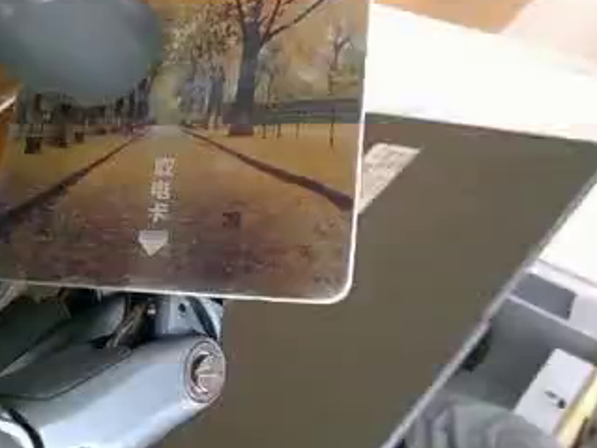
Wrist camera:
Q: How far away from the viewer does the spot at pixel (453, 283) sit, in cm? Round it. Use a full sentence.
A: The z-distance from the camera to the spot at pixel (453, 283) is 38 centimeters.
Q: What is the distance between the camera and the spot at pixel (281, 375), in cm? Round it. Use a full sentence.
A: Looking through the camera, the spot at pixel (281, 375) is about 36 centimeters away.
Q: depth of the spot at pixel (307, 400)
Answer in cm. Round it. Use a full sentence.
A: The depth of the spot at pixel (307, 400) is 35 centimeters.
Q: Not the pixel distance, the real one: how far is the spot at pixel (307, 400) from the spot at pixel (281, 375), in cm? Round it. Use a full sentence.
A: The actual distance between the spot at pixel (307, 400) and the spot at pixel (281, 375) is close to 2 centimeters.
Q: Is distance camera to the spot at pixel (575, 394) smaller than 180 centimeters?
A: No
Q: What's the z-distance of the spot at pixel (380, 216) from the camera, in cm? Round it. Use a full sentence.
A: The spot at pixel (380, 216) sits 44 centimeters from the camera.
